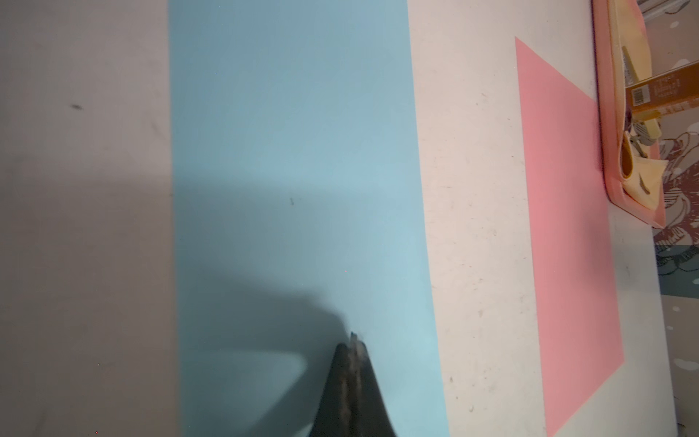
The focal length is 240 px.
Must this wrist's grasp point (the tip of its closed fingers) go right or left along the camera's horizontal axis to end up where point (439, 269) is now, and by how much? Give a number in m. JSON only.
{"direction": "right", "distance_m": 0.049}

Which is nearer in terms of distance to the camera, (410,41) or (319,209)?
(319,209)

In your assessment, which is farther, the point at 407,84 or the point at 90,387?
the point at 407,84

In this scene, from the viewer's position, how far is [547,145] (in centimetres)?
21.9

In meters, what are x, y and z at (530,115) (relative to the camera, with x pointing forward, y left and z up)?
(0.206, -0.154, 0.077)

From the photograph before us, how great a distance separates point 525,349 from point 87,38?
25.8 cm

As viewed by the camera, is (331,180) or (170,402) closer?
(170,402)

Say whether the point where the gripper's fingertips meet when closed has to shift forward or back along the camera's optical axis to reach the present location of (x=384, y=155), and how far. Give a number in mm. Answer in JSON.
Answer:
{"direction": "forward", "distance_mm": 21}

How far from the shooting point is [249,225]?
83 mm

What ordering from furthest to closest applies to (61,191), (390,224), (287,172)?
(390,224)
(287,172)
(61,191)

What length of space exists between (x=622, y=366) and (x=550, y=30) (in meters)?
0.357

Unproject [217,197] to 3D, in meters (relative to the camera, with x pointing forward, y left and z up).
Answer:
(0.079, 0.042, 0.005)

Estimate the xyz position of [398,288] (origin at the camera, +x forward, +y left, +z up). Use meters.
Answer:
(0.115, -0.024, -0.033)

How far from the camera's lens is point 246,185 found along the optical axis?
8.3 cm

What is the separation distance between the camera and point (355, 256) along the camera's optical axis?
0.341 ft

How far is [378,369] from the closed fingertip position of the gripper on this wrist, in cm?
2.2

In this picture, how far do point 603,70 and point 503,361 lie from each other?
383 millimetres

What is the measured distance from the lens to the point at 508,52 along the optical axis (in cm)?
19.3

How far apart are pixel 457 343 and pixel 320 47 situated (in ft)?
0.503

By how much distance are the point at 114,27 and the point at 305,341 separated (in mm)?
108

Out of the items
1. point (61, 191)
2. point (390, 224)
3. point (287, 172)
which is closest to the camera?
point (61, 191)

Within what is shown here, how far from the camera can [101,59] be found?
6.6cm

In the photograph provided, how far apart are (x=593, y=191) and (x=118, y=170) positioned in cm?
40.5

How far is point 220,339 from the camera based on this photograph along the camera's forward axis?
0.076 meters

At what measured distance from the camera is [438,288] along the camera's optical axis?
130 mm

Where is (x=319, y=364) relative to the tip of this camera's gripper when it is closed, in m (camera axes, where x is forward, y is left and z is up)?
(-0.003, 0.011, -0.003)

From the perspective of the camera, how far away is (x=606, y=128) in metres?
0.300
